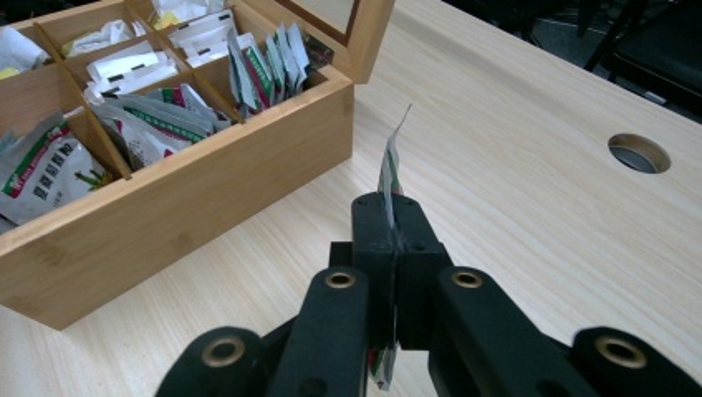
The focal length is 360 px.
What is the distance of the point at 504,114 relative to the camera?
1.133 ft

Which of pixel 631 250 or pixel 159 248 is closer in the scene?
pixel 159 248

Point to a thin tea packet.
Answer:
[389,166]

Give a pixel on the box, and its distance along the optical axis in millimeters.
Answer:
(199, 189), 217 millimeters

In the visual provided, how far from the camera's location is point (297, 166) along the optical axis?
0.26m

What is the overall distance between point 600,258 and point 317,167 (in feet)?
0.71

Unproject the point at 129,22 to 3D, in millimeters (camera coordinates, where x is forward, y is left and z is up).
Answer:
(319, 197, 157)

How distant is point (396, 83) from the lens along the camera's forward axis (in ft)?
1.22

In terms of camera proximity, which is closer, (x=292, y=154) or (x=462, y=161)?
(x=292, y=154)

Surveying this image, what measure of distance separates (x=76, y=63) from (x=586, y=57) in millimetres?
1905

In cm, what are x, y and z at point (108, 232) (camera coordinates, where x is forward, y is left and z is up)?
(19.3, 13.1, -1.9)

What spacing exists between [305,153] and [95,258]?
14.3 centimetres

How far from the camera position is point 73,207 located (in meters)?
0.18

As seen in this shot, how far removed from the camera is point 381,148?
314 millimetres

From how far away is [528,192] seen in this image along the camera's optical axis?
0.943 ft

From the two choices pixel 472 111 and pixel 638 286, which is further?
pixel 472 111

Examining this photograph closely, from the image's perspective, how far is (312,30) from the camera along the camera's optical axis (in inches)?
10.54

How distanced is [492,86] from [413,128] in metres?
0.11

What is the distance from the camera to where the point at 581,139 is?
0.33 metres
